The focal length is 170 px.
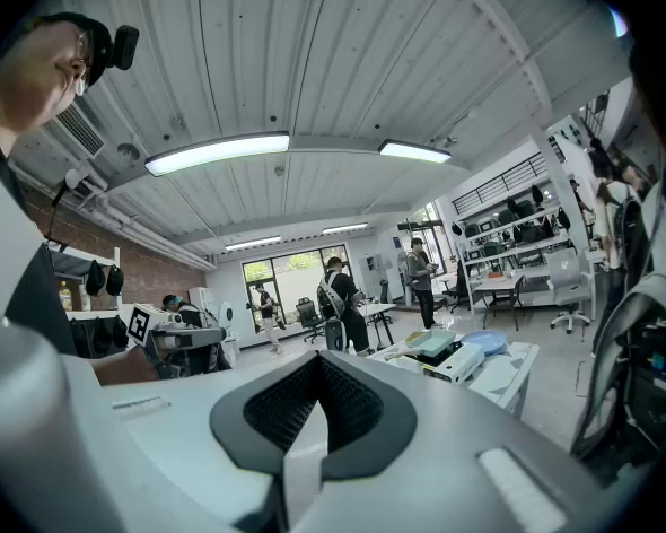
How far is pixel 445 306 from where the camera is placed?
3.700 m

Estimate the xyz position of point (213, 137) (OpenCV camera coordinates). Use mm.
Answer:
(-1117, -1254, 1207)

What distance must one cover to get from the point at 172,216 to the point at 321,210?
284.6cm

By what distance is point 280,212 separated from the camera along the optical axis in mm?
3258

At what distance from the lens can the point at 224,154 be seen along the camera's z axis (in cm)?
109.6

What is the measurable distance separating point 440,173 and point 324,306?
11.541 ft

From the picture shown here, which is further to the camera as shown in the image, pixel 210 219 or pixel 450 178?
pixel 450 178

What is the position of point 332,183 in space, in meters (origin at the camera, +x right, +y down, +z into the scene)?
(0.000, -1.408, 2.759)

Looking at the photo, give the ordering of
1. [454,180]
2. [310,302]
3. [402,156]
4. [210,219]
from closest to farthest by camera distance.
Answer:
[402,156]
[210,219]
[454,180]
[310,302]

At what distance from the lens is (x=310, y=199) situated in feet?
10.149

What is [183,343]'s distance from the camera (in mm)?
193

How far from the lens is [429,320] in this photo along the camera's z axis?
270.8 cm

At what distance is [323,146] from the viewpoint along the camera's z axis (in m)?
1.630

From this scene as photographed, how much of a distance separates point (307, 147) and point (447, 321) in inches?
141.47

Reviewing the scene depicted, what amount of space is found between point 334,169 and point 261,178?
1.072 m

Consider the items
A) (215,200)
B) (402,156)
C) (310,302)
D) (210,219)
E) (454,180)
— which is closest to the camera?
(402,156)

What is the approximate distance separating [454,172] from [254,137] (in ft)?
12.694

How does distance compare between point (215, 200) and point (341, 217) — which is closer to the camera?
point (215, 200)

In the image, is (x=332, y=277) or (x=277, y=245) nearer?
(x=332, y=277)

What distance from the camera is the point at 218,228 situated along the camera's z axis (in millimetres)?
2972

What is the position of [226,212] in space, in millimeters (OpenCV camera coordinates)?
(-1842, -949, 2615)

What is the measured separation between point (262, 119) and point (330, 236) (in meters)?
4.148

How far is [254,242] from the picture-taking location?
341.4 centimetres
